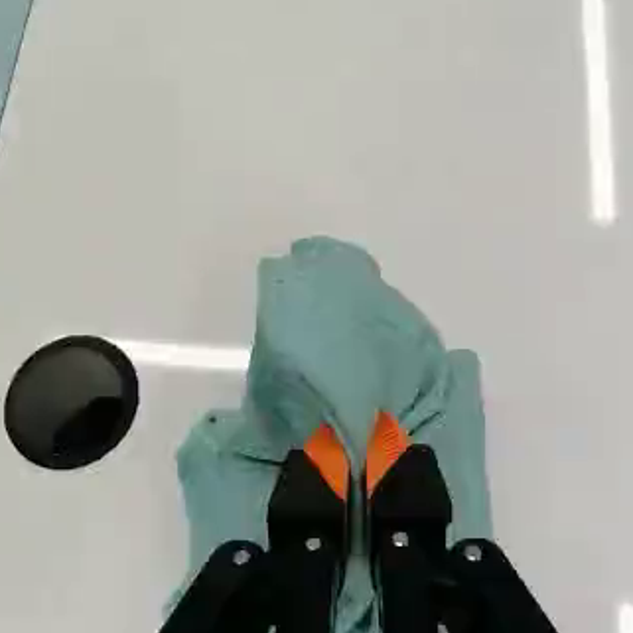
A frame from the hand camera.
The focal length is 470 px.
the black round grommet at pixel x=70, y=411 width (real) (cm):
9
the black round grommet at pixel x=70, y=411 depth (cm):
31
